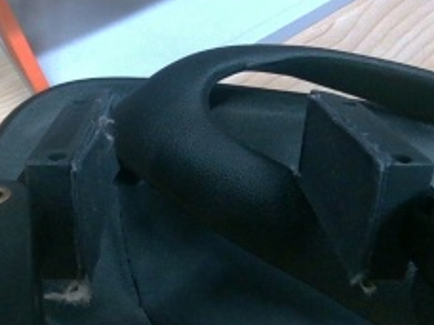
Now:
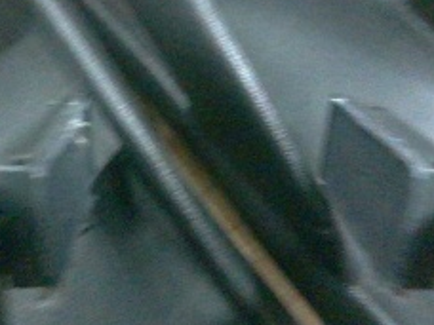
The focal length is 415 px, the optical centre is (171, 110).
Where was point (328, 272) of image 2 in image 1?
on the gripper
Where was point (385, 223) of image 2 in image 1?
on the gripper
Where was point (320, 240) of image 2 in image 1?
on the gripper
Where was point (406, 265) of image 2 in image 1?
on the gripper
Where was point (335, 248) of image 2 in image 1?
on the gripper
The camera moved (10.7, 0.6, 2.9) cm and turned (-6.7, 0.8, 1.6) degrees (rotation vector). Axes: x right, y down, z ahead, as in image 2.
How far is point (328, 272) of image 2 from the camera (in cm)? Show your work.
In image 1: it moves with the camera, so can't triangulate
Depth by eye ≈ 9.4 cm
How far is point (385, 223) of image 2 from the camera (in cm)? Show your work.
In image 1: it moves with the camera, so can't triangulate
Depth by eye ≈ 7.4 cm
